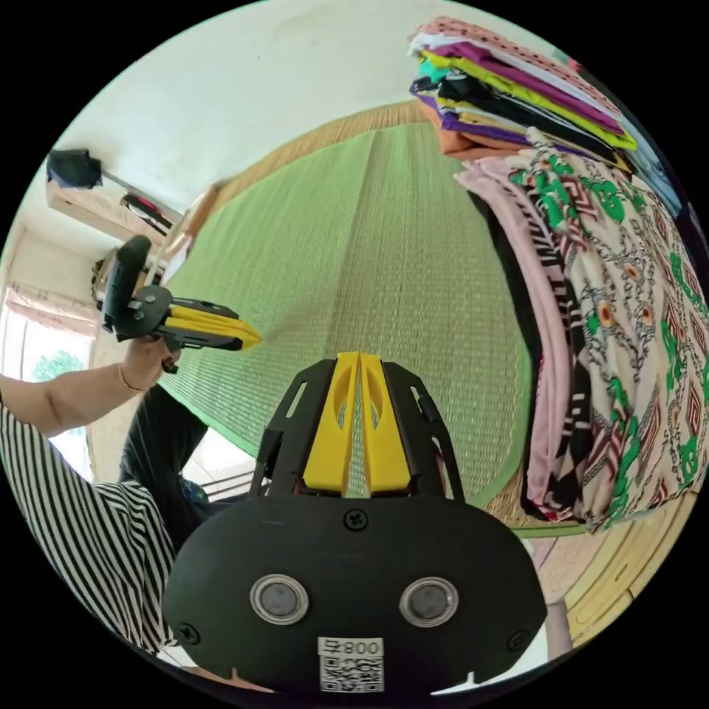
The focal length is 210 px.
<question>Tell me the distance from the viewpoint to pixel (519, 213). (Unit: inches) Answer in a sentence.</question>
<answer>Along the camera's viewing axis, pixel (519, 213) is 5.8 inches out.</answer>
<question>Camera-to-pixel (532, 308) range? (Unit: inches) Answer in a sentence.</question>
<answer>In this image, the depth of pixel (532, 308) is roughly 6.3 inches.</answer>
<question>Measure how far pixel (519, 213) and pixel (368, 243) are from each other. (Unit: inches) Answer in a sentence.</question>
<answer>From pixel (519, 213) to pixel (368, 243) it is 7.9 inches.</answer>
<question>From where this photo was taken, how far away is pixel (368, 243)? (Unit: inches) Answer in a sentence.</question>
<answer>Pixel (368, 243) appears at a camera distance of 10.7 inches.</answer>
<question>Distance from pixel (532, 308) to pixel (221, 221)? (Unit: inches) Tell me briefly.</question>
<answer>Straight-line distance, pixel (221, 221) to pixel (532, 308): 39.2 inches.</answer>
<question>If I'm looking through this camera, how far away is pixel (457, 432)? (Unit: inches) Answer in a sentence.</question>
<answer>The range from the camera to pixel (457, 432) is 7.1 inches.</answer>
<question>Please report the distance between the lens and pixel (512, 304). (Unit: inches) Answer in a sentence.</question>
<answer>From the viewpoint of this photo, pixel (512, 304) is 6.9 inches away.</answer>
